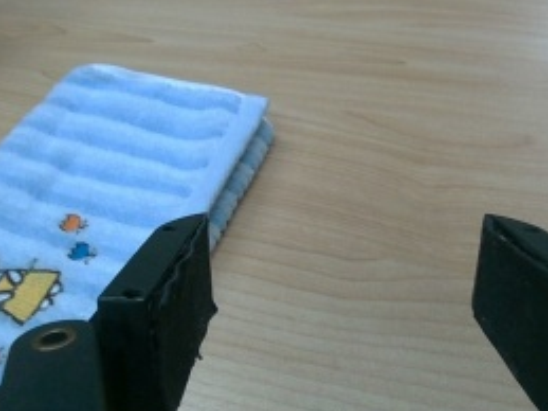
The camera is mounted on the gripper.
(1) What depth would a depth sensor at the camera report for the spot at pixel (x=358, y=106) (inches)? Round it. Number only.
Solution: 10
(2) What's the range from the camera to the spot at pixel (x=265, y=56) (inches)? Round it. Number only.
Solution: 12
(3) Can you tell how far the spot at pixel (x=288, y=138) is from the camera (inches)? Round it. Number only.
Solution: 10
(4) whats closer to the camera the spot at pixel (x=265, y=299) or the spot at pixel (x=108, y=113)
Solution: spot at pixel (x=265, y=299)
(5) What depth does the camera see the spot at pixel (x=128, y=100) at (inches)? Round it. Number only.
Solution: 10
